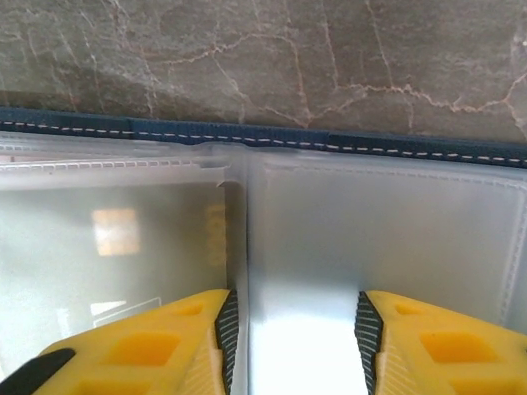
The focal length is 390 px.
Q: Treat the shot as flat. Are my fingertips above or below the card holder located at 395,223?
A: Below.
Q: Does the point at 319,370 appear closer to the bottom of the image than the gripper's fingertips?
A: Yes.
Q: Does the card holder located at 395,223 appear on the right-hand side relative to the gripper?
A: Yes.
